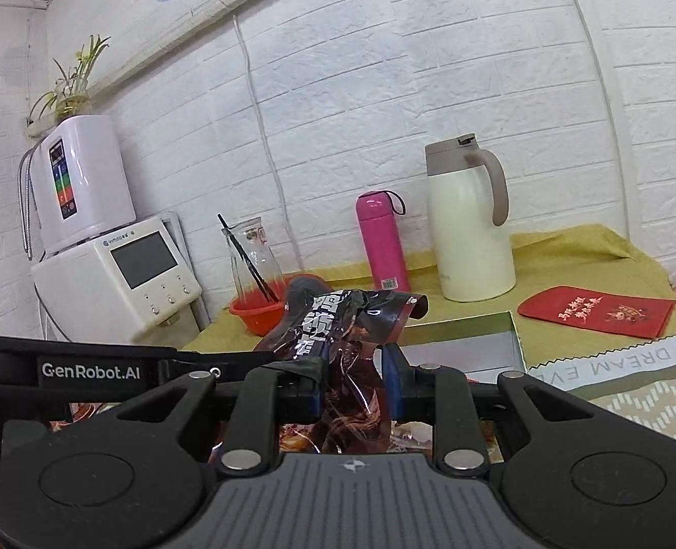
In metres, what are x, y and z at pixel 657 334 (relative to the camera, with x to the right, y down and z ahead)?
(0.352, 0.072, 0.307)

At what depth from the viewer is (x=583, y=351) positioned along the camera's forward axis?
0.35 metres

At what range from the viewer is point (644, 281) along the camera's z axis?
0.43 meters

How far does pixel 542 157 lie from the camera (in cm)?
58.1

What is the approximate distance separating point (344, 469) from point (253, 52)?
815 mm

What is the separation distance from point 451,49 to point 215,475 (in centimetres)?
70.7

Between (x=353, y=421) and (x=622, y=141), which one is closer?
(x=353, y=421)

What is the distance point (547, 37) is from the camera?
1.648 feet

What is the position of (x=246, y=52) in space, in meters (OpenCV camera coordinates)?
(-0.199, -0.463, 0.687)

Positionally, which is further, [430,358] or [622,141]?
[622,141]

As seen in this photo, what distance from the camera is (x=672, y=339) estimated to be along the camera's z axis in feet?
0.94

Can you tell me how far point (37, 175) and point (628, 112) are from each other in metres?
1.31

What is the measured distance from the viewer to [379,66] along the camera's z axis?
621 millimetres

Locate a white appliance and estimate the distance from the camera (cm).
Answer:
(114, 276), 68.4 cm

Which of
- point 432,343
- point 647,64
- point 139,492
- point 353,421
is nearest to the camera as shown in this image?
point 139,492

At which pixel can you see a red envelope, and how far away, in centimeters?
[596,309], 41.2 centimeters

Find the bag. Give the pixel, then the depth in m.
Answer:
(344, 327), 0.156 m

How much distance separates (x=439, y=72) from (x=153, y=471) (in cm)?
69.9

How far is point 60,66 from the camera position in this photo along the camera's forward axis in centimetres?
78.8

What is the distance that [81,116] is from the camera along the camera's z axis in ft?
2.16
